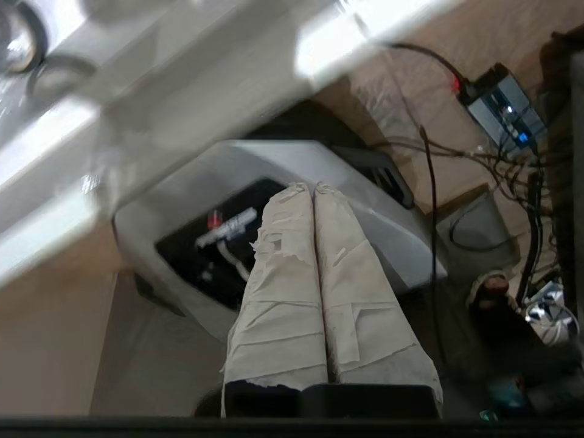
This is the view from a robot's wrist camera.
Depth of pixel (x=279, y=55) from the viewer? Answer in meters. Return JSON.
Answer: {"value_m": 0.339}
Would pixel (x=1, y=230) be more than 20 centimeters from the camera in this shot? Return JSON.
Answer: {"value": true}
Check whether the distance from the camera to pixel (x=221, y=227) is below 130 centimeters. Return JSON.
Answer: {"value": true}
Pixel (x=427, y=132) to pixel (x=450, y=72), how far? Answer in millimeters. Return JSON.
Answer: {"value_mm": 138}
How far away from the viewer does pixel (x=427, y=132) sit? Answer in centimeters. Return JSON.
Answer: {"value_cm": 89.1}
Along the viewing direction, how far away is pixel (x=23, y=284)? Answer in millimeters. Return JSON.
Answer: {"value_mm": 1106}
